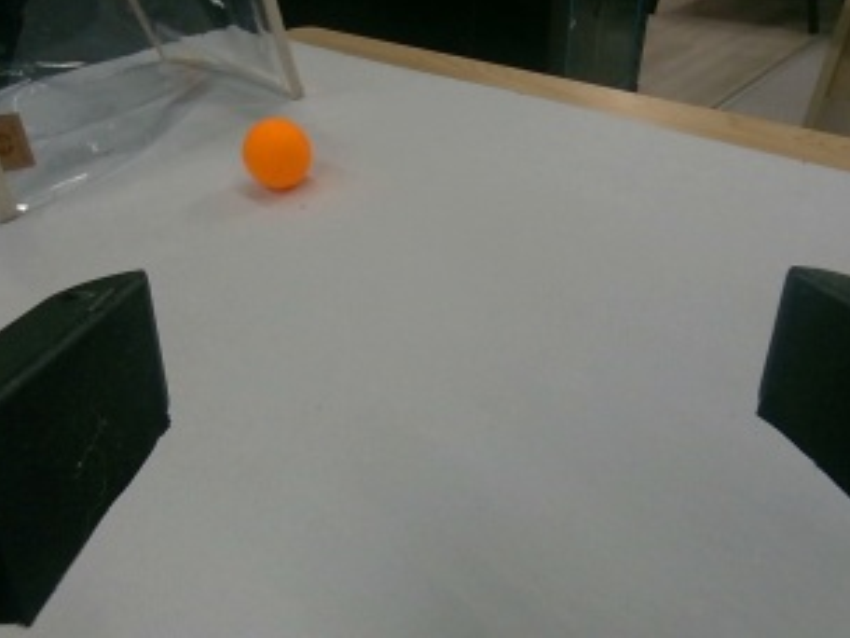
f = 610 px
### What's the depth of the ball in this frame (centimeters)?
34.7 cm.

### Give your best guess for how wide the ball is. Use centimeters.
4.0 cm.

